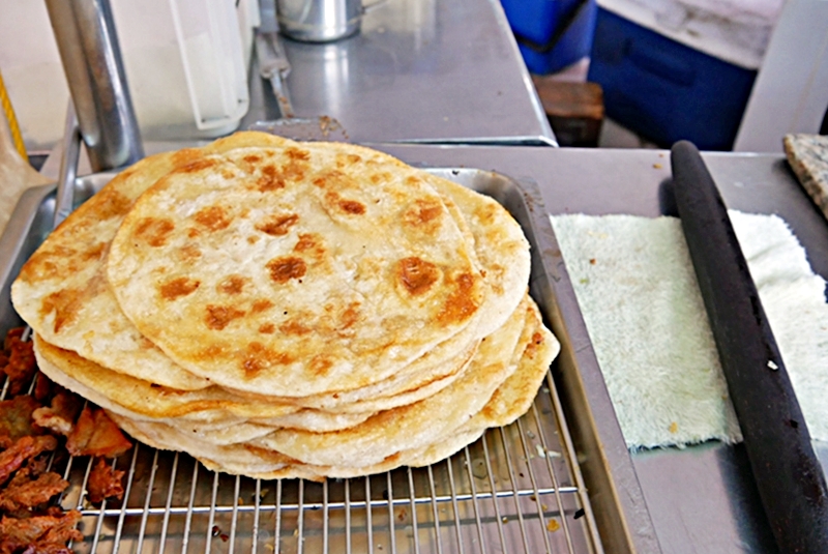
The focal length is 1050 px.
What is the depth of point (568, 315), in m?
0.69
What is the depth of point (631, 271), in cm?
79.3
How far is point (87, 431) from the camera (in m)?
0.62
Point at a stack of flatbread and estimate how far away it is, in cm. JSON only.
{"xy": [290, 307], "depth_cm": 61.6}
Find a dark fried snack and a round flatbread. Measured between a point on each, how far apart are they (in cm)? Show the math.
Dark fried snack: pixel (96, 436), depth ≈ 61.7 cm
Round flatbread: pixel (293, 267), depth ≈ 63.9 cm
Difference across the image ≈ 15.1 cm
Depth difference = 63.9 - 61.7 = 2.2 cm
Distance = sqrt(difference across the image^2 + depth difference^2) = sqrt(15.1^2 + 2.2^2) = 15.3 cm
